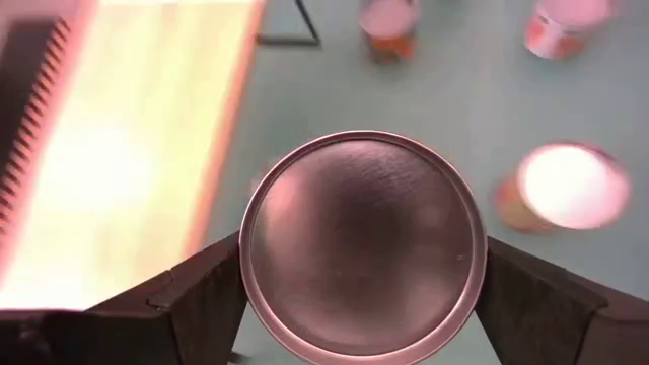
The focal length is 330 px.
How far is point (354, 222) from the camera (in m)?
0.091
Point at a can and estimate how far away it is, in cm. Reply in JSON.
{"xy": [363, 243], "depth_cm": 9.0}
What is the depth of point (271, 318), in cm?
8.6
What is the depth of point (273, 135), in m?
0.423
